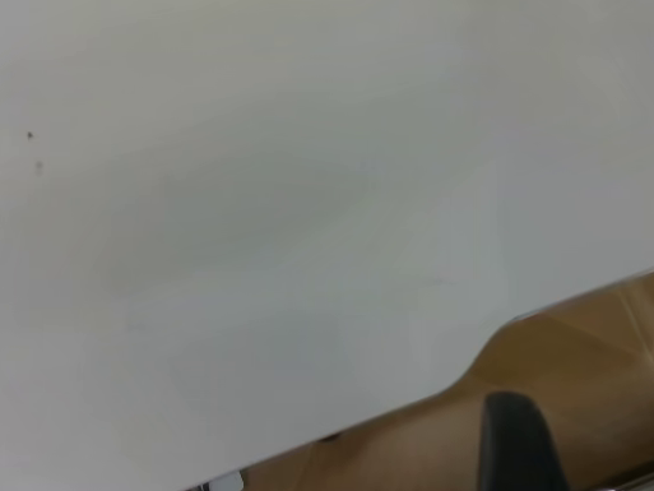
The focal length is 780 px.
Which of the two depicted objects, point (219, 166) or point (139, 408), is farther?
point (219, 166)

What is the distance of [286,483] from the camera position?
1.270 meters

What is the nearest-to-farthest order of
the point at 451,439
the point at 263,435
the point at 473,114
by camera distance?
the point at 263,435 → the point at 473,114 → the point at 451,439

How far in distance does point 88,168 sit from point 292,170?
0.125 m

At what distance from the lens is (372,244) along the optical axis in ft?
1.545

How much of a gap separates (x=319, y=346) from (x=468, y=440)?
89.1 cm

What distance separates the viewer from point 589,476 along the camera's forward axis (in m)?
1.292

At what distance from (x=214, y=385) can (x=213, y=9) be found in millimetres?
242

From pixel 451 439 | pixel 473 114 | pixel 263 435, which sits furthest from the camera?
pixel 451 439

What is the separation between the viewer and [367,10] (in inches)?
20.07

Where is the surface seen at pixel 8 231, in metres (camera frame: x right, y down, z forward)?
(-0.192, -0.008, 0.486)

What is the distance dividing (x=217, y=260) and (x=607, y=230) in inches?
9.27

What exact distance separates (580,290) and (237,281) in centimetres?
20.4

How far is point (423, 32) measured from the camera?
504mm

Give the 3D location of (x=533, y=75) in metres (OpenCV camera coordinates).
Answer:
(0.130, -0.107, 0.492)

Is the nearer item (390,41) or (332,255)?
(332,255)

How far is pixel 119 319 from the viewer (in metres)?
0.468

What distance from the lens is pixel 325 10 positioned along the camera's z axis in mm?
511

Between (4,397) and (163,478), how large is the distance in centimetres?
10.5

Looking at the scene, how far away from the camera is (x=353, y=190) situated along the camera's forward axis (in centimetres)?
48.0

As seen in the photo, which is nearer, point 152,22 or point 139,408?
point 139,408

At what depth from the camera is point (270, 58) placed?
0.505 metres

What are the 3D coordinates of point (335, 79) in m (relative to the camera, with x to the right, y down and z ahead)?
(0.006, -0.105, 0.499)
